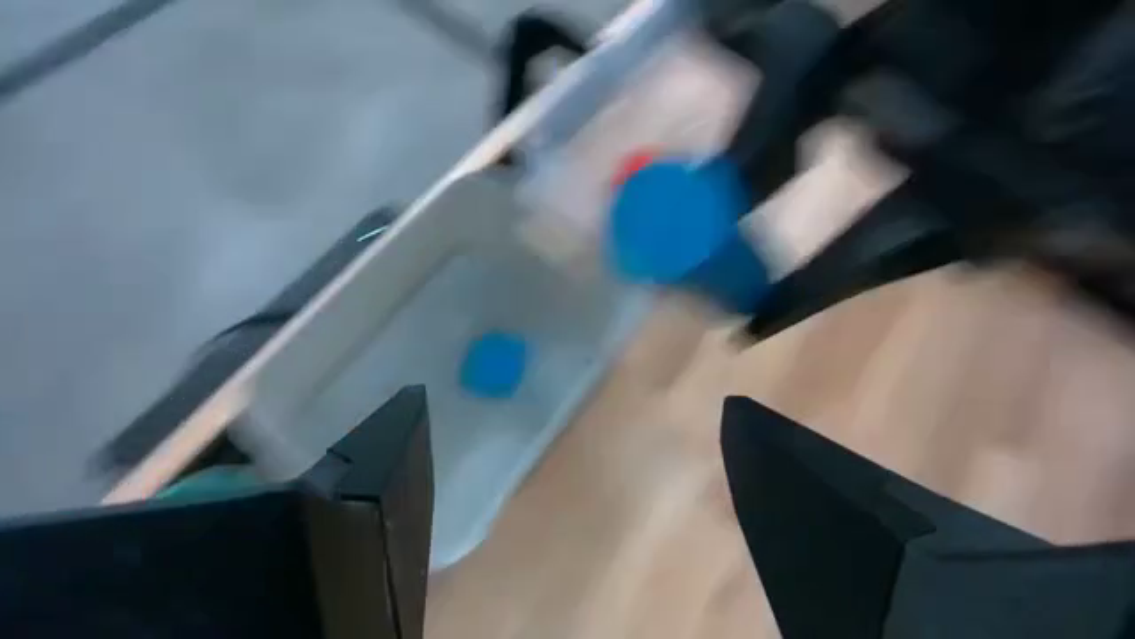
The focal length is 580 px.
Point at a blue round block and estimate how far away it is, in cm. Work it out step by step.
Position in the image: (493, 362)
Endpoints: (486, 396), (502, 332)
Span in pixels = √((502 - 486)² + (396 - 332)²) = 66 px
True span ≈ 4.0 cm
Depth = focal length × true span / span in pixels = 580 × 4.0 / 66 = 35.2 cm
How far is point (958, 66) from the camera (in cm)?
16.9
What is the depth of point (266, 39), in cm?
152.5
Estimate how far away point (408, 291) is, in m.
0.382
